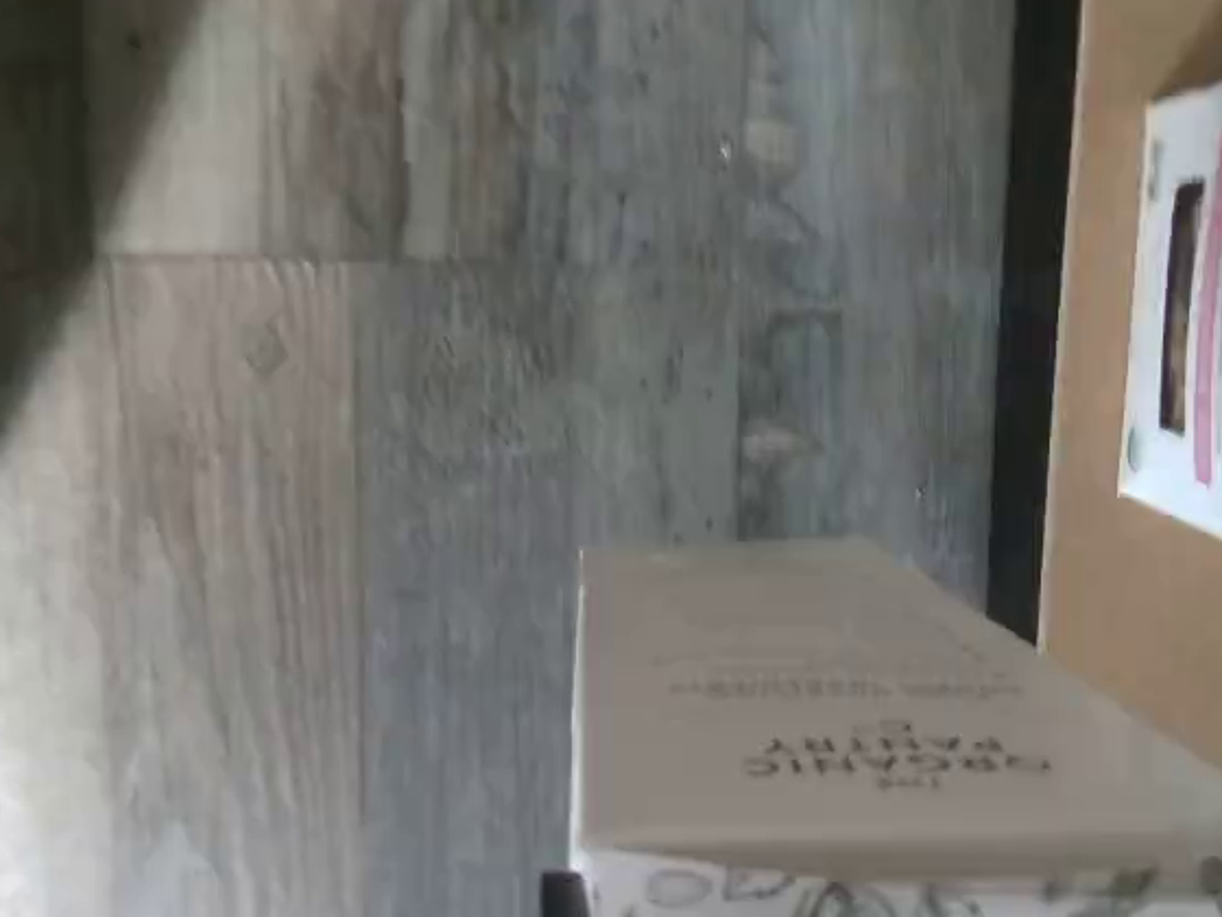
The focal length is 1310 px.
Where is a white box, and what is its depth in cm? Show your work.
Location: (1181, 442)
Opposite edges: (1180, 97), (1180, 518)
Size in pixels = 518 − 97 = 421 px
Actual size ≈ 12.0 cm
Depth = focal length × actual size ÷ size in pixels = 1310 × 12.0 ÷ 421 = 37.3 cm
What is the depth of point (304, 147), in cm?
47.9
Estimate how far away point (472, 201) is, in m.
0.480
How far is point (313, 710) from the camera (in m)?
0.503
